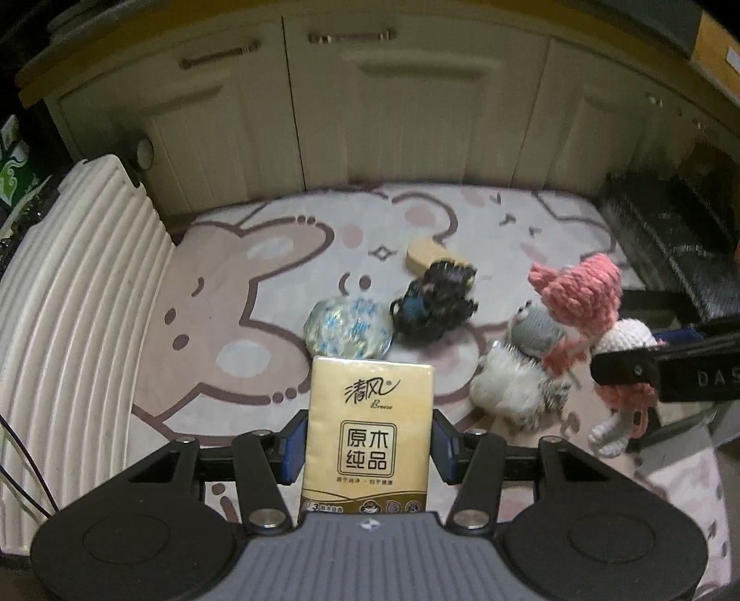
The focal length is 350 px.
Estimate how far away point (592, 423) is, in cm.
30.8
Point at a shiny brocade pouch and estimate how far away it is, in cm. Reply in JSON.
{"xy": [349, 328], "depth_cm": 34.0}
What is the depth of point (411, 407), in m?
0.135
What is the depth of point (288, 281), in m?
0.415
